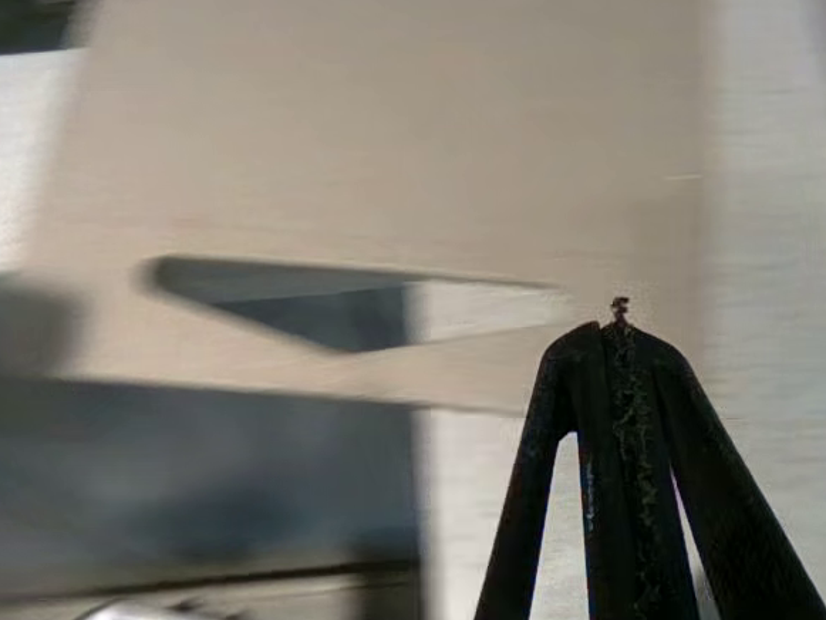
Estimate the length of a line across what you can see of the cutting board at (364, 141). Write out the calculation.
Physical size ≈ 25.0 cm
Endpoints: (59, 141), (703, 141)
Apparent size = 703 − 59 = 644 px
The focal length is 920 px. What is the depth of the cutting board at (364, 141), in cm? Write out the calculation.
Distance = focal length × physical size / apparent size = 920 × 25.0 / 644 = 35.7 cm
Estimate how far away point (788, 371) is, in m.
0.322
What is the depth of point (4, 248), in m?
0.343
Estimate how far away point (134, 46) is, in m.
0.370
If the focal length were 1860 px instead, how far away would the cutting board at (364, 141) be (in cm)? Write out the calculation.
Distance = focal length × physical size / apparent size = 1860 × 25.0 / 644 = 72.2 cm
